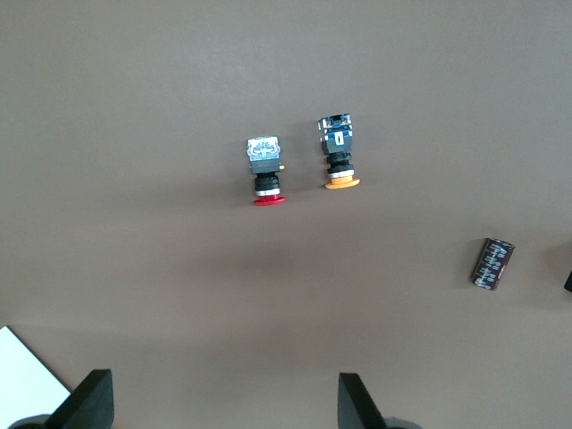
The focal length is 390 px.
What's the left-right and up-down distance between where the gripper is pointing and the small dark component seen at x=497, y=250? Answer in a sentence.
I'd say 315 mm to the right and 12 mm up.
If the end effector travels 400 mm straight along where it's pointed, does it stop short of the small dark component seen at x=497, y=250? Reply YES or NO.
NO
